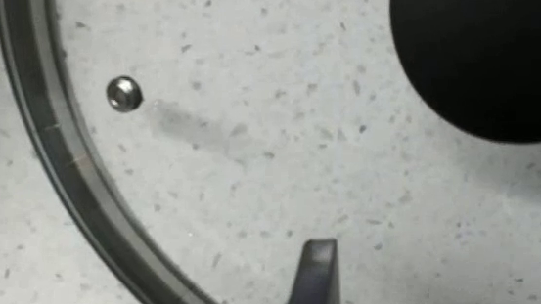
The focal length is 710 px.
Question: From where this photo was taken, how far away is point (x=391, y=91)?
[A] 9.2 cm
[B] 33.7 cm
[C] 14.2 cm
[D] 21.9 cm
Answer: D

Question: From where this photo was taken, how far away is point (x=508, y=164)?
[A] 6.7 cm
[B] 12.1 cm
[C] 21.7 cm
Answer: C

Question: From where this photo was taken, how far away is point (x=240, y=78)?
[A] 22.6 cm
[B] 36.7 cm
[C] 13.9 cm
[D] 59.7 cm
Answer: A

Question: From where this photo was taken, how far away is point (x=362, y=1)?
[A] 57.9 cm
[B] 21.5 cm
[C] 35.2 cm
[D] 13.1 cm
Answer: B

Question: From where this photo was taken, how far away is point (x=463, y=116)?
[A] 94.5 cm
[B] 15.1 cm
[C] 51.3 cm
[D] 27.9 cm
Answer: B

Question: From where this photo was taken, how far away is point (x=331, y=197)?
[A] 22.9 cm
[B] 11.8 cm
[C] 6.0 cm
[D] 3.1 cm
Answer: A

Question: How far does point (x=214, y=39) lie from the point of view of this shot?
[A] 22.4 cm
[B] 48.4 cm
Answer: A

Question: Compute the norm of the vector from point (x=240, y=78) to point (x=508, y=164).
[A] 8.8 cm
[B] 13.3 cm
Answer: A

